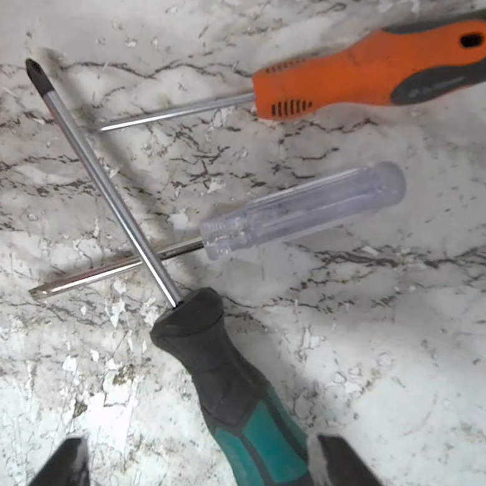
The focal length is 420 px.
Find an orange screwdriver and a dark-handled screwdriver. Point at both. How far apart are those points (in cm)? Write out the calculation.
Orange screwdriver: pixel (412, 62), depth ≈ 13.4 cm
Dark-handled screwdriver: pixel (258, 437), depth ≈ 13.9 cm
Gap in the image plane ≈ 12.3 cm
Depth gap = 13.9 − 13.4 = 0.5 cm
Straight-line distance = √(gap in the image plane² + depth gap²) = √(12.3² + 0.5²) = 12.3 cm
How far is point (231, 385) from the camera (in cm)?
14.2
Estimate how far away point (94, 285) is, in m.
0.166
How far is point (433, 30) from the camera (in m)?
0.131
